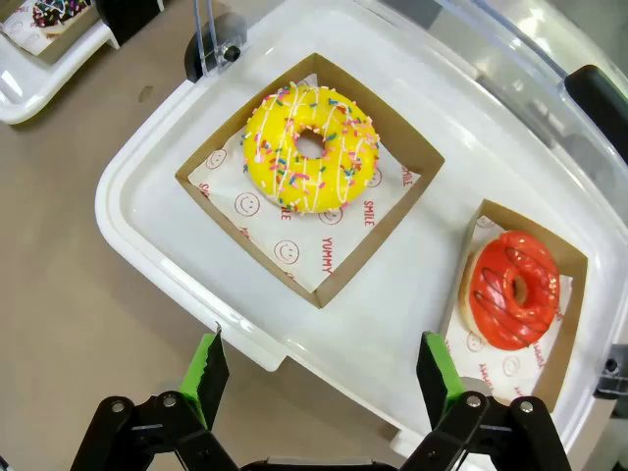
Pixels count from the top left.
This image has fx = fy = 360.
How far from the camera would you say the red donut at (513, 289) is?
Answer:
24.3 cm
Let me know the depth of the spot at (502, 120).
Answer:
28.9 cm
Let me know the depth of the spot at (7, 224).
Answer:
22.4 cm
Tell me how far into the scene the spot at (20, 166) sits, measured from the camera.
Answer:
23.3 cm
